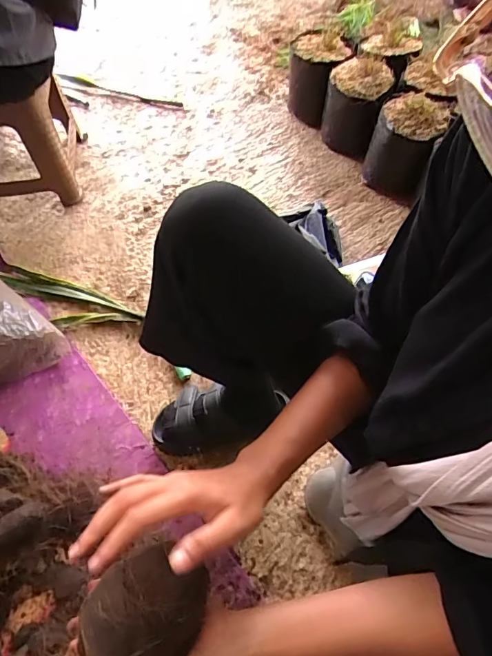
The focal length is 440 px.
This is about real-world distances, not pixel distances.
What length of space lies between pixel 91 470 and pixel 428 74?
3.545ft

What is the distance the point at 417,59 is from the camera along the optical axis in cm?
100.3

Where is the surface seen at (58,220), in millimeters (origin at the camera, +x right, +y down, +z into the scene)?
(-420, -241, 980)

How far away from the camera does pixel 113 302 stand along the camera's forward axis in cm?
87.9

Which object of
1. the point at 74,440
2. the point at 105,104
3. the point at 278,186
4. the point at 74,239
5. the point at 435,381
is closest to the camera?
the point at 435,381

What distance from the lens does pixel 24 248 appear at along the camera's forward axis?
94.6 centimetres

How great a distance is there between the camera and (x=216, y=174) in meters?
1.072

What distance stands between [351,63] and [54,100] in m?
0.689

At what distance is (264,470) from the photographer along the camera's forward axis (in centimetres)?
37.2

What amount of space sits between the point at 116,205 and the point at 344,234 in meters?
0.526

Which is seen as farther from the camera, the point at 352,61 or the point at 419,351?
the point at 352,61

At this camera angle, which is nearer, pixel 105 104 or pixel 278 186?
pixel 278 186

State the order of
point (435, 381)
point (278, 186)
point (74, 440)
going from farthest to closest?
point (278, 186), point (74, 440), point (435, 381)

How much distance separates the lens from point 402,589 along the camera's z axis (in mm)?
358

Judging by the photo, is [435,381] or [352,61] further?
[352,61]

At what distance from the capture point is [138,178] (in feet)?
3.465

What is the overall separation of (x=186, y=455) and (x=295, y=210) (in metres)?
0.596

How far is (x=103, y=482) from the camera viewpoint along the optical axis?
0.715m

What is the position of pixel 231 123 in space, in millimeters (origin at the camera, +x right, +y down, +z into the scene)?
(-39, -545, 1161)

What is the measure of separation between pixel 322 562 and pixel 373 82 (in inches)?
38.49

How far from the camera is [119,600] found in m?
0.314

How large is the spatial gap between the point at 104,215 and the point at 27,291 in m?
0.243

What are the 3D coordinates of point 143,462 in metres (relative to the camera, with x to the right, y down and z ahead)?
(-0.174, 0.228, 0.743)
